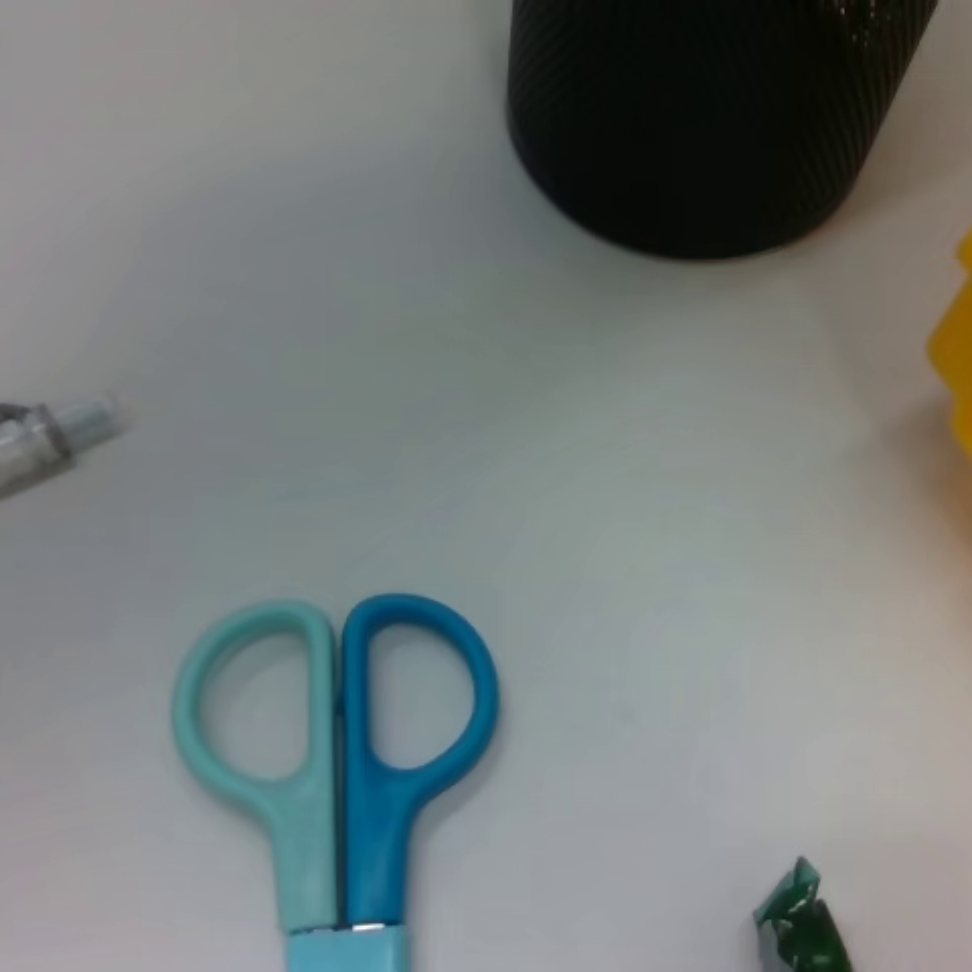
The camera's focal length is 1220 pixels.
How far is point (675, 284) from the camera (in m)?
0.254
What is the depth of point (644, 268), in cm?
25.5
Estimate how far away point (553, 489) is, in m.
0.231
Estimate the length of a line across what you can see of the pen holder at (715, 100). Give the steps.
Actual size ≈ 7.5 cm
Edge pixels: (509, 130), (877, 130)
Size in pixels = 877 − 509 = 368 px
